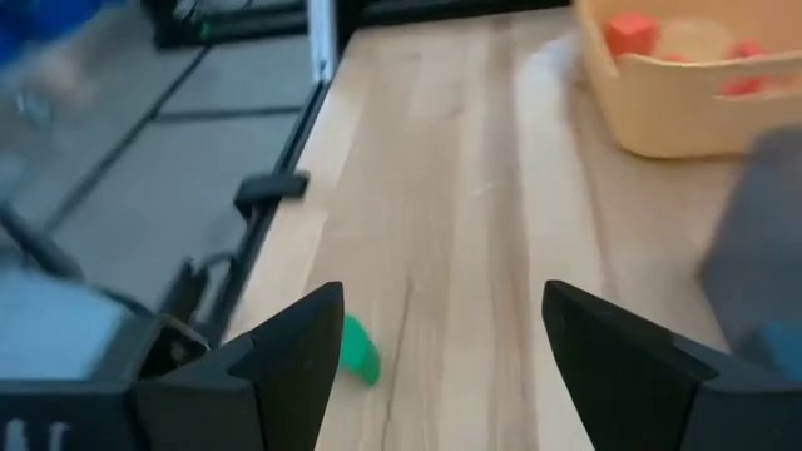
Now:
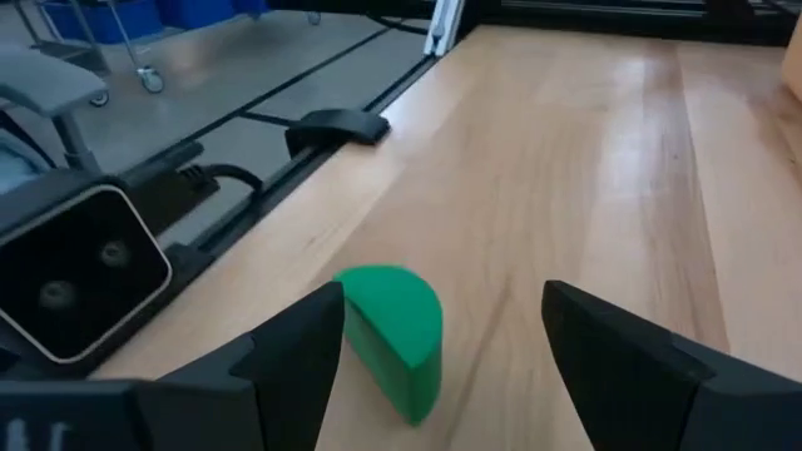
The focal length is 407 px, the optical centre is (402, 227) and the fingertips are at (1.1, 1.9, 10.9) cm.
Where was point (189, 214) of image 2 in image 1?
[200, 302]
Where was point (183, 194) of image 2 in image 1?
[194, 293]
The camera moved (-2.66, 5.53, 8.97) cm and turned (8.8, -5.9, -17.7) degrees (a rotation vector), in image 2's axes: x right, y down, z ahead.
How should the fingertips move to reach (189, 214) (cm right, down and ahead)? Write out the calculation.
In image 1: (200, 302)
Lens distortion: small
Corrected for the turn = (200, 302) rotated by (-8.8, 5.9, 17.7) degrees = (222, 304)
Parallax in y = 304 - 214 = 90 px
Pixels from centre = 304 - 227 = 77 px
Depth = (focal length * move down - pixels from centre * move ahead) / parallax = (407 * 5.53 - 77 * 8.97) / 90 = (2250.71 - 690.69) / 90 = 1560.02 / 90 = 17.3 cm
Right of the camera = (x - centre x) * depth / focal length = (189 - 402) * 17.3 / 407 = -9.1 cm
Down from the camera = (y - centre y) * depth / focal length = (214 - 227) * 17.3 / 407 = -0.6 cm
From the fingertips = (right, down, depth) - fingertips = (-9.1, -0.6, 17.3) - (1.1, 1.9, 10.9) = (-10.2, -2.5, 6.4) cm
Between the fingers? no
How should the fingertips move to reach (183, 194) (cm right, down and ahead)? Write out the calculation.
In image 1: (194, 293)
Lens distortion: small
Corrected for the turn = (194, 293) rotated by (-8.8, 5.9, 17.7) degrees = (220, 294)
Parallax in y = 294 - 194 = 100 px
Pixels from centre = 294 - 227 = 67 px
Depth = (focal length * move down - pixels from centre * move ahead) / parallax = (407 * 5.53 - 67 * 8.97) / 100 = (2250.71 - 600.99) / 100 = 1649.72 / 100 = 16.5 cm
Right of the camera = (x - centre x) * depth / focal length = (183 - 402) * 16.5 / 407 = -8.9 cm
Down from the camera = (y - centre y) * depth / focal length = (194 - 227) * 16.5 / 407 = -1.3 cm
From the fingertips = (right, down, depth) - fingertips = (-8.9, -1.3, 16.5) - (1.1, 1.9, 10.9) = (-10.0, -3.2, 5.6) cm
Between the fingers? no
